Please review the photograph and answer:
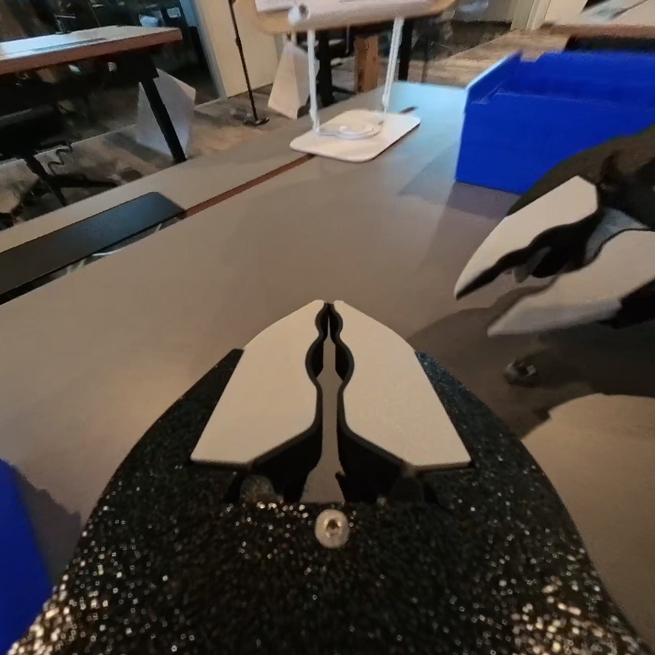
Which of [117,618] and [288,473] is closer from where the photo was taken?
[117,618]

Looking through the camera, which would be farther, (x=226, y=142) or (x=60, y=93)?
(x=226, y=142)

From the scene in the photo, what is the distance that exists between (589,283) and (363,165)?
0.395 m

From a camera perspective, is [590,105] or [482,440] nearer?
[482,440]

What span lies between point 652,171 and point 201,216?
415mm

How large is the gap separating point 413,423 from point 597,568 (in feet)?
0.535

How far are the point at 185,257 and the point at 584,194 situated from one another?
34.8 cm

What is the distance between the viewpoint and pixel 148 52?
1.224 m

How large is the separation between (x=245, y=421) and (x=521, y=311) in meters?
0.148

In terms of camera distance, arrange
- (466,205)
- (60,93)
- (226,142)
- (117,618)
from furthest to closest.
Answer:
(226,142) → (60,93) → (466,205) → (117,618)

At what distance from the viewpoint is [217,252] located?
0.334 m

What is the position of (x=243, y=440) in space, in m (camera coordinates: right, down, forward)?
(-0.020, 0.026, 0.069)

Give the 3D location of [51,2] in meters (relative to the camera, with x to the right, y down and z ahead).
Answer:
(-2.180, -2.562, 2.293)

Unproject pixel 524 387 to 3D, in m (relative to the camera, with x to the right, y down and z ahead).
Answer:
(0.139, 0.043, 0.208)

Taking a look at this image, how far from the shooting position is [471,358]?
226 mm

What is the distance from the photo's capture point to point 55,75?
110.2 centimetres

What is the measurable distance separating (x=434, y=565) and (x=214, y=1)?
4.561m

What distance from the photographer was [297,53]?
7.199ft

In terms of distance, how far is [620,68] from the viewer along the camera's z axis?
1.228 ft

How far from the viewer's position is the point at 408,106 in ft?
2.046

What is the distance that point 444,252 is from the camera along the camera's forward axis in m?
0.308

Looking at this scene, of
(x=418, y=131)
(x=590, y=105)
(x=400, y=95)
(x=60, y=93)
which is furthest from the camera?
(x=60, y=93)

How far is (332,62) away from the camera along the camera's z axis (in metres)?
2.996
